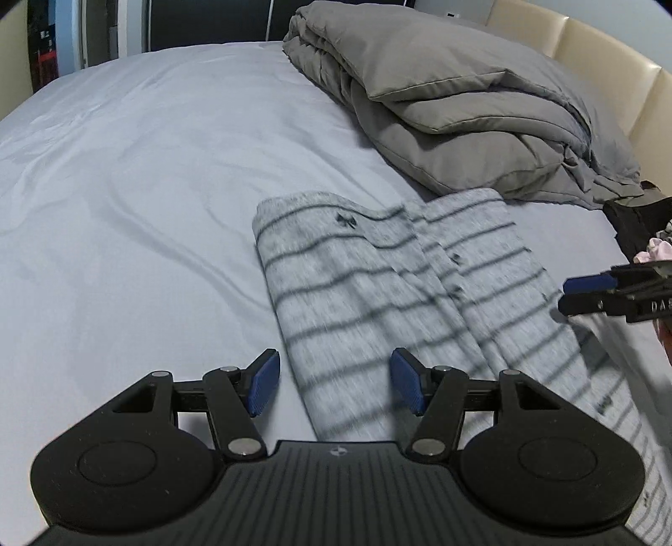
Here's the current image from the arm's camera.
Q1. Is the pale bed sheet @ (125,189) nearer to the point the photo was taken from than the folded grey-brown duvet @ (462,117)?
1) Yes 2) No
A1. 1) Yes

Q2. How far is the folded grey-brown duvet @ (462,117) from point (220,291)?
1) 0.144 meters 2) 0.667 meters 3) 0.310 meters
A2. 3) 0.310 meters

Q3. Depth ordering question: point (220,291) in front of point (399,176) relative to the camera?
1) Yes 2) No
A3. 1) Yes

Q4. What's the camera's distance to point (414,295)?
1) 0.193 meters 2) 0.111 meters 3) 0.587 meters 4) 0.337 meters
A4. 1) 0.193 meters

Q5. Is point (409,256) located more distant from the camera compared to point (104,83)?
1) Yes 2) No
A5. 2) No

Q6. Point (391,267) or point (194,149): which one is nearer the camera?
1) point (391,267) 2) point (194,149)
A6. 1) point (391,267)

